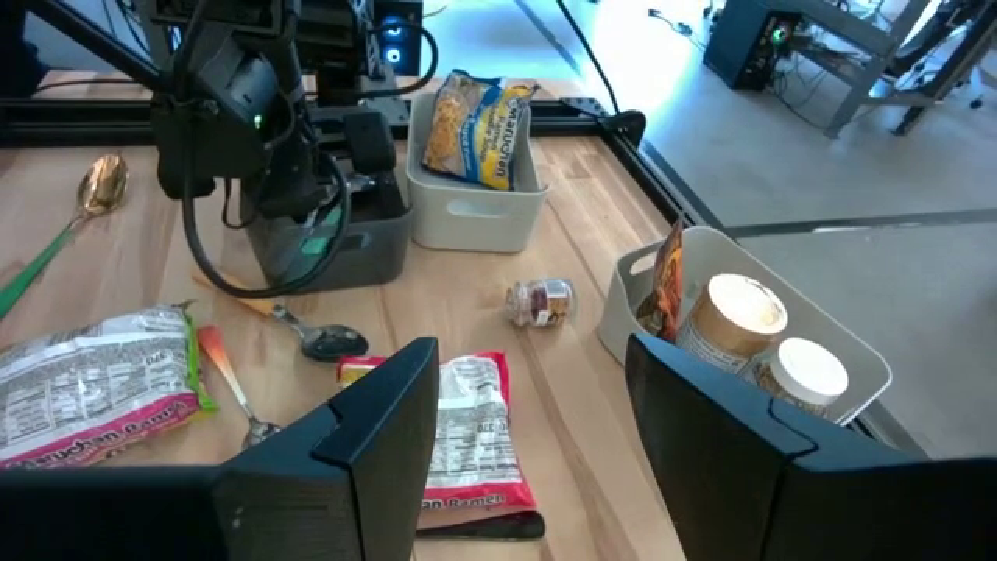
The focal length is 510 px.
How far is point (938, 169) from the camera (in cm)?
286.0
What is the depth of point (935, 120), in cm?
337.3
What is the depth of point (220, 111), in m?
0.287
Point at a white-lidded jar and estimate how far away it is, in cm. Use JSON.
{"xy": [801, 374], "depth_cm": 32.4}
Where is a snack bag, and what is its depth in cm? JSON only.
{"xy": [479, 109], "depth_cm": 56.6}
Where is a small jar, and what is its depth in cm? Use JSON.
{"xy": [541, 304], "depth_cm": 44.2}
